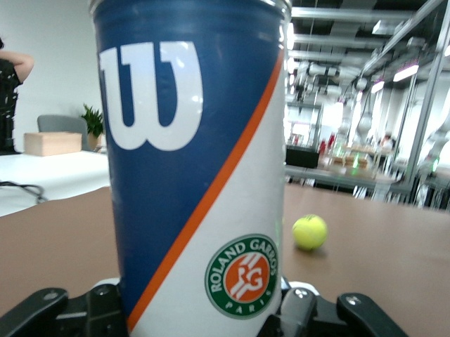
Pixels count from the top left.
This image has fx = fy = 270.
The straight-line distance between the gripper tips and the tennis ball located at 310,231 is 0.411 m.
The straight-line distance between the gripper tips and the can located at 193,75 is 0.129 m.
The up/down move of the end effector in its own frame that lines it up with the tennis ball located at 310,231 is 0.087 m down.
